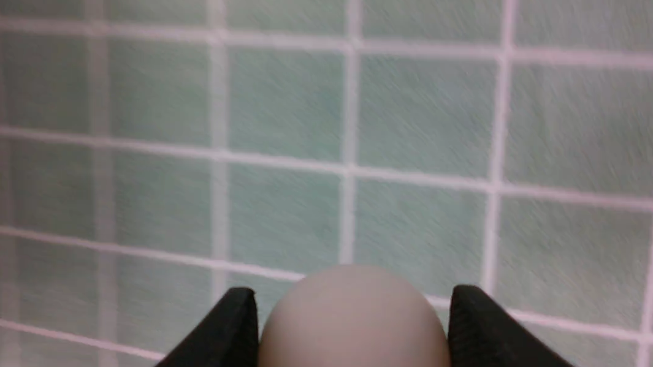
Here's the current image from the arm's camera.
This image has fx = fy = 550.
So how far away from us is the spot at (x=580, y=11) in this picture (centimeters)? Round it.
14 cm

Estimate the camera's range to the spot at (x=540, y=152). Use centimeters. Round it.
15 cm

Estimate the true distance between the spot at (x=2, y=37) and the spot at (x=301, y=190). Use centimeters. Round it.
11 cm

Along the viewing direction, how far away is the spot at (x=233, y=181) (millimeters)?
176 mm

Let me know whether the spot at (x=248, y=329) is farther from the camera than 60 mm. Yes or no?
yes

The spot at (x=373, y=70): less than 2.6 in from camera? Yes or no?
no

